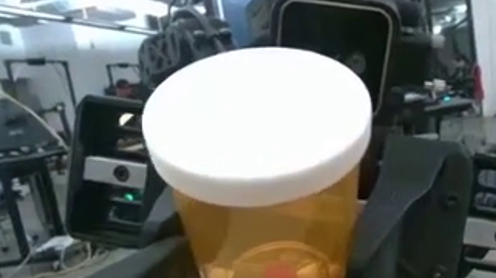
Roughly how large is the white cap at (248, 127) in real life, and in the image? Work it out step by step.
Physical size ≈ 4.4 cm
Endpoints: (142, 127), (370, 127)
Size in pixels = 370 − 142 = 228 px
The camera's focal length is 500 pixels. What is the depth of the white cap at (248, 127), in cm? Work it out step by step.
Distance from the camera = focal length × physical size ÷ size in pixels = 500 × 4.4 ÷ 228 = 9.6 cm
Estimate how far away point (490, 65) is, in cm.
518.7
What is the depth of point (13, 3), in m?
4.927
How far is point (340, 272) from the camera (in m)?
0.125
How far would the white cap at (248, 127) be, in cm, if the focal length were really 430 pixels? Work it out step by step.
Distance from the camera = focal length × physical size ÷ size in pixels = 430 × 4.4 ÷ 228 = 8.3 cm
